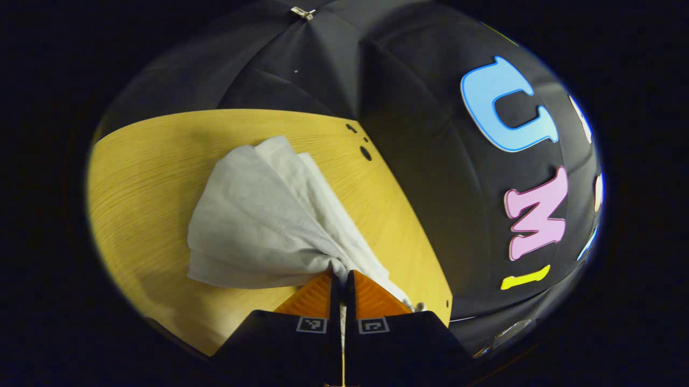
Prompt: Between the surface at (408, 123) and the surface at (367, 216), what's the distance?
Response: approx. 33.8 centimeters

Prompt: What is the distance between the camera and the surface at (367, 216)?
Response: approx. 33.8 centimeters

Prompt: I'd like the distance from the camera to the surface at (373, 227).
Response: approx. 33.5 centimeters

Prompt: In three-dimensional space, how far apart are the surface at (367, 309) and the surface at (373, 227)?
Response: approx. 27.0 centimeters

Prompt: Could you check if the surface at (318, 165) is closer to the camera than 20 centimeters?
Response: no

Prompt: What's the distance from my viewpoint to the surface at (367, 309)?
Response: approx. 6.9 centimeters

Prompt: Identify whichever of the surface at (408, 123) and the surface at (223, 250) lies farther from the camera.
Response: the surface at (408, 123)

